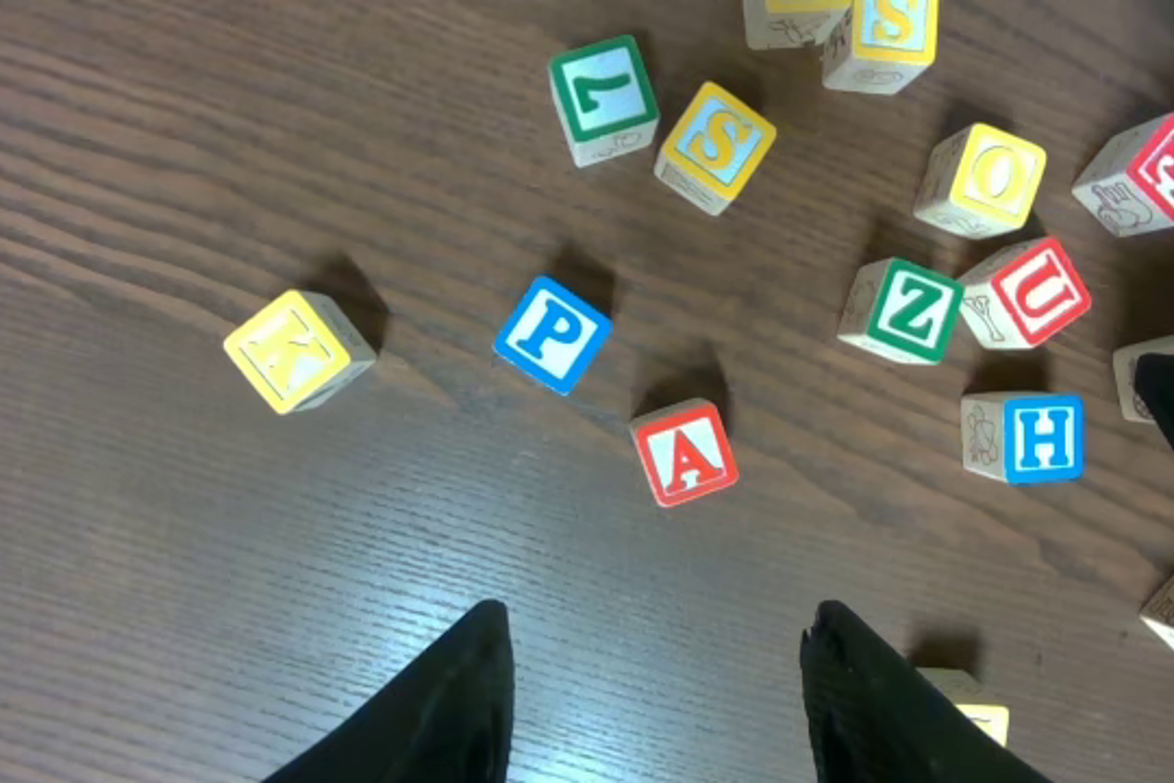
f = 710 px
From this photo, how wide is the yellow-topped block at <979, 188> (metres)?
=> 0.039 metres
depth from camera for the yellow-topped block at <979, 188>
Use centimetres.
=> 24.7 centimetres
